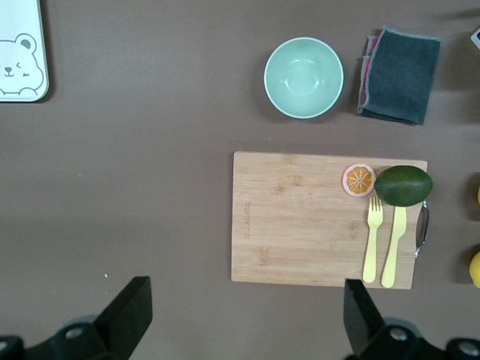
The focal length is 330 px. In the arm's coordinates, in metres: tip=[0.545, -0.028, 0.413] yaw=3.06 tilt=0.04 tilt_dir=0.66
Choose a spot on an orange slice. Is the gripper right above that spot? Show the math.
Orange slice: at (358, 177)
Going straight down, the gripper lands at: (271, 167)
Error right in the picture: about 0.147 m
Error up in the picture: about -0.017 m
Picture right, in the arm's axes = (cos(yaw), sin(yaw)) = (cos(3.06), sin(3.06)) = (-0.997, 0.082)
Picture up, in the arm's axes = (-sin(yaw), cos(yaw)) = (-0.082, -0.997)
Move = error right * picture right + error up * picture up = 0.147 * (-0.997, 0.082) + (-0.017) * (-0.082, -0.997) = (-0.145, 0.029) m
New position = tip + move = (0.545, -0.028) + (-0.145, 0.029) = (0.400, 0.001) m
Distance to move = sqrt((-0.145)^2 + 0.029^2) = 0.148 m
Lined up (within 0.02 m)? 0.148 >= 0.02, so no
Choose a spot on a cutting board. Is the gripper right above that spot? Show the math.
Cutting board: at (299, 233)
Going straight down, the gripper lands at: (271, 167)
Error right in the picture: about 0.049 m
Error up in the picture: about -0.117 m
Picture right, in the arm's axes = (cos(yaw), sin(yaw)) = (cos(3.06), sin(3.06)) = (-0.997, 0.082)
Picture up, in the arm's axes = (-sin(yaw), cos(yaw)) = (-0.082, -0.997)
Move = error right * picture right + error up * picture up = 0.049 * (-0.997, 0.082) + (-0.117) * (-0.082, -0.997) = (-0.039, 0.121) m
New position = tip + move = (0.545, -0.028) + (-0.039, 0.121) = (0.506, 0.093) m
Distance to move = sqrt((-0.039)^2 + 0.121^2) = 0.127 m
Lined up (within 0.02 m)? 0.127 >= 0.02, so no
